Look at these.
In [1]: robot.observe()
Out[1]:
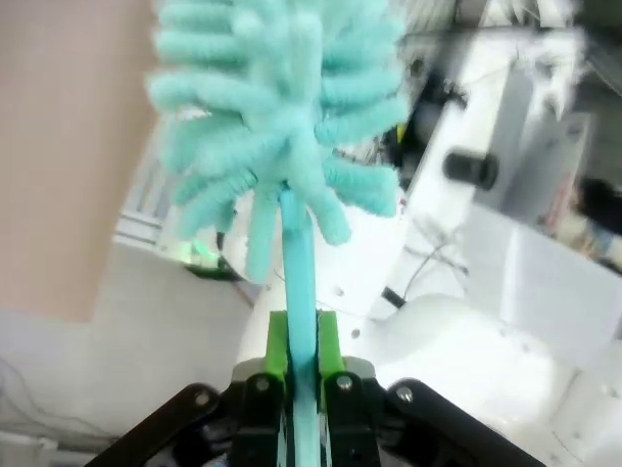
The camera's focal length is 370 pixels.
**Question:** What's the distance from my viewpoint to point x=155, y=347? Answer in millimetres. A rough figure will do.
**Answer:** 1479mm

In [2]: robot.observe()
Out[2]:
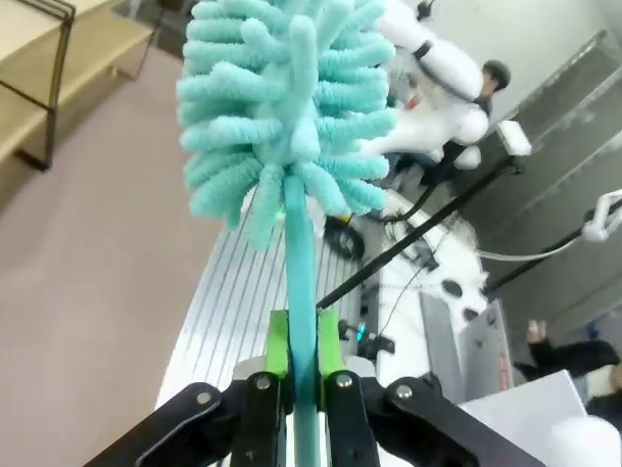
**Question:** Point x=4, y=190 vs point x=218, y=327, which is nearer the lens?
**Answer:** point x=4, y=190

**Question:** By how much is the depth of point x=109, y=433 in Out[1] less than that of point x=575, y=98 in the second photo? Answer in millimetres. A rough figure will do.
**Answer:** 1264mm

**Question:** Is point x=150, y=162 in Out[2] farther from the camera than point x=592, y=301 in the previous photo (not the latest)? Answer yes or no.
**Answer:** yes

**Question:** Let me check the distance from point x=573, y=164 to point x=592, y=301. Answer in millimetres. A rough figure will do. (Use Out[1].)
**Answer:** 425mm

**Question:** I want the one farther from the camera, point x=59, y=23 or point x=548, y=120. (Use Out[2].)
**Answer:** point x=548, y=120

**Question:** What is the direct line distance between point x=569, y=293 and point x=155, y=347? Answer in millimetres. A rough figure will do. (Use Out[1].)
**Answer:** 1536mm

